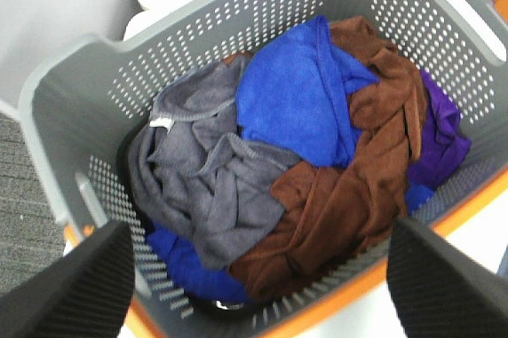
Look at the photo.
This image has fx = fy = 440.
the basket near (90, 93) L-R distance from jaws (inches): left by 5.6
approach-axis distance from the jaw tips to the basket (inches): 10.7
